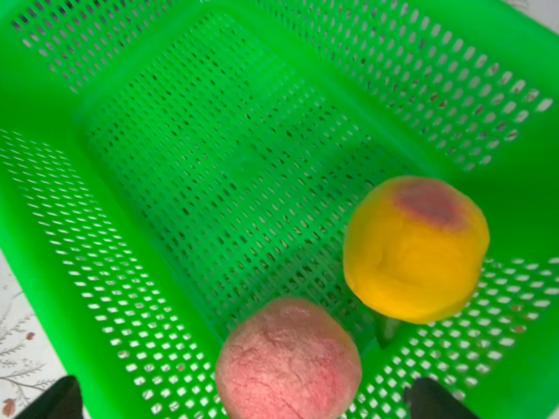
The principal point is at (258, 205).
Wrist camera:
**Question:** Compute the offset of the smooth yellow peach from the fingertips (where they meet when closed) in the camera frame, x right, y down, z forward, in cm.
**Answer:** (7.9, -2.8, 7.0)

